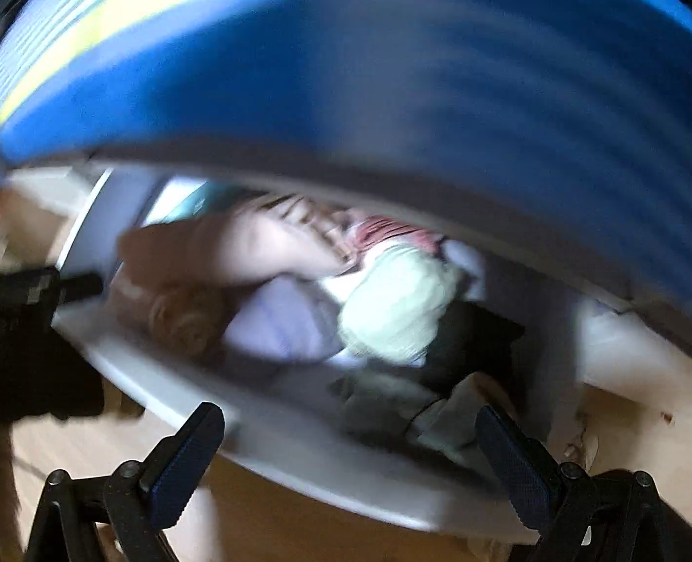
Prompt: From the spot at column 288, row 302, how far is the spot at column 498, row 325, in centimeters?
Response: 15.4

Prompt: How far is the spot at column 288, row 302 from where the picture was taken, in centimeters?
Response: 22.5

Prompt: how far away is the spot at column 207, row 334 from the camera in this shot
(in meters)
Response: 0.241

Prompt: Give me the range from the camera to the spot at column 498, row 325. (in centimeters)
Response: 19.5

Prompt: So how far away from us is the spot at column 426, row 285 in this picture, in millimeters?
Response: 195

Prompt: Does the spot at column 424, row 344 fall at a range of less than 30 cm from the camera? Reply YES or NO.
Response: YES

